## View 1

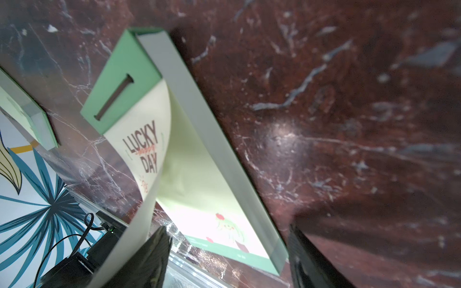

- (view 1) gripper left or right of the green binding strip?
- Right.
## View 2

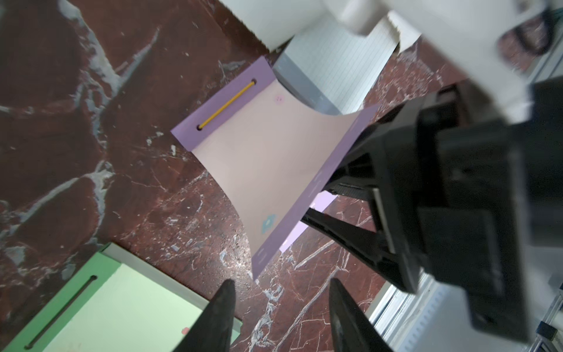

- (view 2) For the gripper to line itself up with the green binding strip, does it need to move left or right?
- Left.
